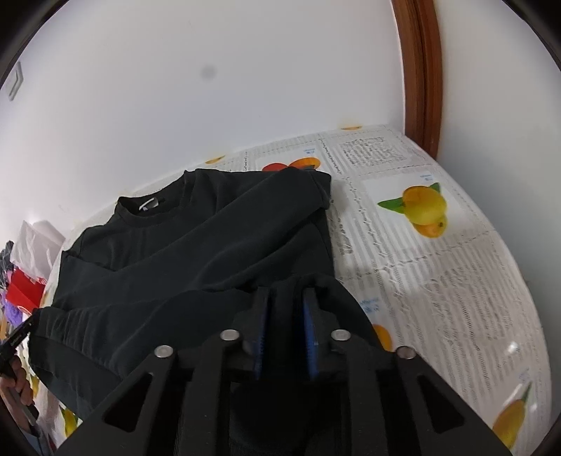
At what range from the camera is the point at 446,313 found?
0.410 feet

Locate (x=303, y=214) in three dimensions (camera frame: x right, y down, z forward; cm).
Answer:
(1.8, -2.0, 18.4)

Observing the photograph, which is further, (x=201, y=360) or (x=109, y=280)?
(x=109, y=280)

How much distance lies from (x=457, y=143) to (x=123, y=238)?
0.568 metres

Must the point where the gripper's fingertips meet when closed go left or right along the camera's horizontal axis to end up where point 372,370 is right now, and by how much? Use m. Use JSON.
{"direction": "right", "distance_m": 0.029}

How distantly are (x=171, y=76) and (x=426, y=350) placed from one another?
18.20 inches

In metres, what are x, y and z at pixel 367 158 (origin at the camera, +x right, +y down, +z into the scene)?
(0.116, -0.108, 0.265)

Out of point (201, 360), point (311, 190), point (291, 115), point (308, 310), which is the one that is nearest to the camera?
point (201, 360)

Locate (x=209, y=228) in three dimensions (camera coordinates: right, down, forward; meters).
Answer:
(-0.072, -0.009, 0.205)

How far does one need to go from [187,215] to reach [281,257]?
157 mm

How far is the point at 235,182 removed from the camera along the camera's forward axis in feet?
0.876

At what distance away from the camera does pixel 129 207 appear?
0.310 m

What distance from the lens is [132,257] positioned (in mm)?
237

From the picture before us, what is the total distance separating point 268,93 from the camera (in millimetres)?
294

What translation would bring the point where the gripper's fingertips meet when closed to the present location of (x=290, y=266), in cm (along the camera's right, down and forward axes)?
(0.4, -1.5, 3.3)

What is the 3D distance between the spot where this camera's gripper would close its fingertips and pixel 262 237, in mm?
62

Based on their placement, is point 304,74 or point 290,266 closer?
point 290,266

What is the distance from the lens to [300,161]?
0.294 meters

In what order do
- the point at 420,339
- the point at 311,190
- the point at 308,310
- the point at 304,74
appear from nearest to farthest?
1. the point at 308,310
2. the point at 420,339
3. the point at 311,190
4. the point at 304,74

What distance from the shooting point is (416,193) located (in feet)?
0.671

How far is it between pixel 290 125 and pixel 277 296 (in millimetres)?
321

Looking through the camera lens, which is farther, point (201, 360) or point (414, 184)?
point (414, 184)

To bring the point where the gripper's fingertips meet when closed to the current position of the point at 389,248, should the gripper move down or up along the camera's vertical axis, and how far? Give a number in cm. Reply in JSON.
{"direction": "up", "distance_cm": 2.8}

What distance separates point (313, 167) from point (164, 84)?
0.943 feet

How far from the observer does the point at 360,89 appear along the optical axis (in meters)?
0.291

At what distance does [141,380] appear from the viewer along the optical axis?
1.93 inches

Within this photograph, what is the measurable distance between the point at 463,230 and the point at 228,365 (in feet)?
0.750
